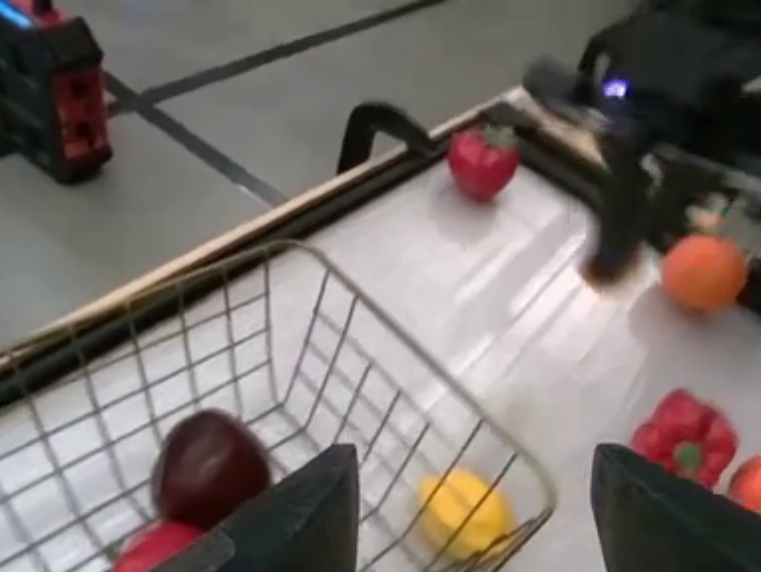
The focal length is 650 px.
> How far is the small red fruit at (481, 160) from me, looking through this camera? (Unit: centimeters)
64.8 centimeters
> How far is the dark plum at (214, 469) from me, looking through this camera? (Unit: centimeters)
35.1 centimeters
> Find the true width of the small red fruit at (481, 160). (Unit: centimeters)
7.1 centimeters
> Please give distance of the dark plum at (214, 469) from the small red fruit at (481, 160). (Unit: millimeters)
433 millimeters
